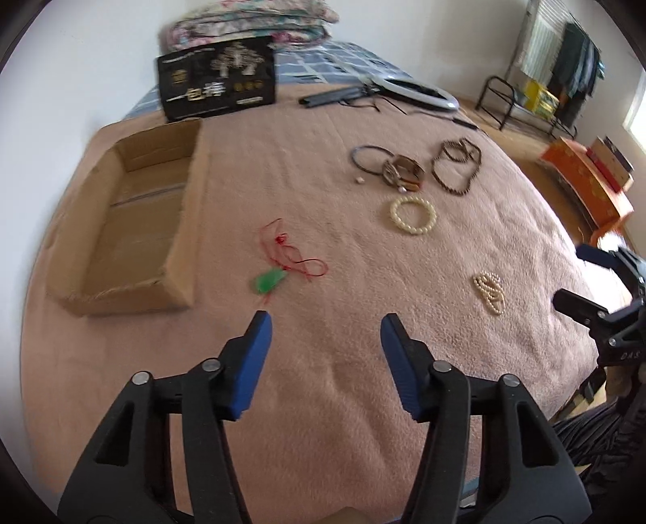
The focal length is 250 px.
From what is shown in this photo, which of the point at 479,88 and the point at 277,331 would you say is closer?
the point at 277,331

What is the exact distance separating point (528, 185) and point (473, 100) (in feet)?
6.53

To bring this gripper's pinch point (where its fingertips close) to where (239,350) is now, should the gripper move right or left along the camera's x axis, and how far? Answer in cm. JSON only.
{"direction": "left", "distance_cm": 3.0}

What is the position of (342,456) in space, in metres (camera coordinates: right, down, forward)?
(0.015, 0.159, 0.148)

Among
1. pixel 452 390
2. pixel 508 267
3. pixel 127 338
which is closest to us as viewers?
pixel 452 390

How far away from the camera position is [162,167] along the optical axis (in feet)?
0.99

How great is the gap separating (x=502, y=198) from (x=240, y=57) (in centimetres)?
53.6

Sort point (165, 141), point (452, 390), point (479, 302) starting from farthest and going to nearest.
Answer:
point (165, 141) > point (479, 302) > point (452, 390)

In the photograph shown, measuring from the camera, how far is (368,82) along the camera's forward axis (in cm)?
60.4

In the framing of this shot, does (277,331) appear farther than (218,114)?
No

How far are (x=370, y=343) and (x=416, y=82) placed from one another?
2.608ft

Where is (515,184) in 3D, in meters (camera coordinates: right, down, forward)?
(0.376, -0.137, 0.368)

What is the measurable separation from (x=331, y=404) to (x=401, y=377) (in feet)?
0.39

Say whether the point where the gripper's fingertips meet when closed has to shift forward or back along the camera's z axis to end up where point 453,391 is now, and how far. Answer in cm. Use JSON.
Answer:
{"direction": "back", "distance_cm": 7.1}

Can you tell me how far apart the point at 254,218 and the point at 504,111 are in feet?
8.56

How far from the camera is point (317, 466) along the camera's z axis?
142 mm

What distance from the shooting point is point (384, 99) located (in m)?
0.48

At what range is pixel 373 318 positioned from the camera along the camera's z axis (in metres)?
0.21

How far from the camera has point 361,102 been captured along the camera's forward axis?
18.56 inches

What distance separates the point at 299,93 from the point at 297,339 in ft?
1.67

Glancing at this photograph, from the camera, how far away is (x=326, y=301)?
220 mm

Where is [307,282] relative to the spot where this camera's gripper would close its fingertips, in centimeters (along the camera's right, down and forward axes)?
(-1.5, -0.9, 9.9)

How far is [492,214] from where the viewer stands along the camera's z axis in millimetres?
312

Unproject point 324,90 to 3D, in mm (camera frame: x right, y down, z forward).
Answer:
(0, -383, 491)

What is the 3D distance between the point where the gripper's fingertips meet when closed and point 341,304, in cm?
9.1

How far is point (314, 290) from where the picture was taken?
225 millimetres

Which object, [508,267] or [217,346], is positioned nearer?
[217,346]
